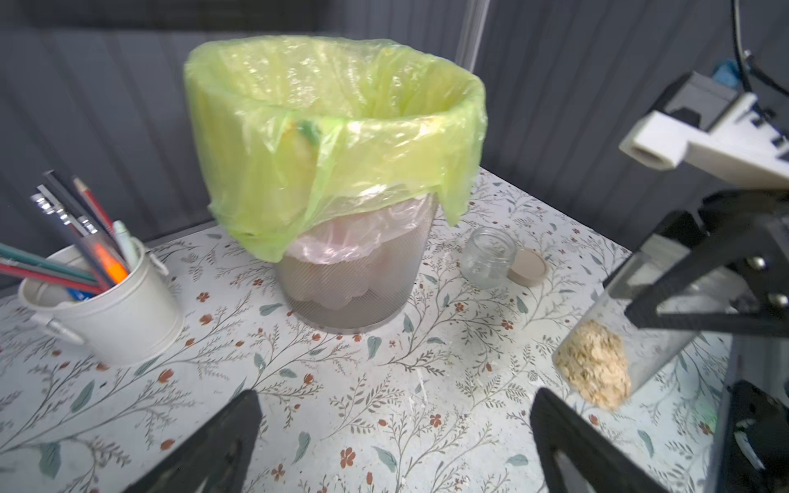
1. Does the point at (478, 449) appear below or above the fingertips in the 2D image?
Below.
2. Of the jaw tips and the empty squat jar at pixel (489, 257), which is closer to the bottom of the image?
The jaw tips.
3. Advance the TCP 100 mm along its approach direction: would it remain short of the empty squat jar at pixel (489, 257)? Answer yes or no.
Yes.
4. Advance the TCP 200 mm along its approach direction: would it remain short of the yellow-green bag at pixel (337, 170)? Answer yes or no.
No.
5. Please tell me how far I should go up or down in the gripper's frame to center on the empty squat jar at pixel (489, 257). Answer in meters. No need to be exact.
0.12 m down.
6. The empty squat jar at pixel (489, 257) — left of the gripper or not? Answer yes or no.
No.
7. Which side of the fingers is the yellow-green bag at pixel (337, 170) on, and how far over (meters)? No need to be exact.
0.04 m left.
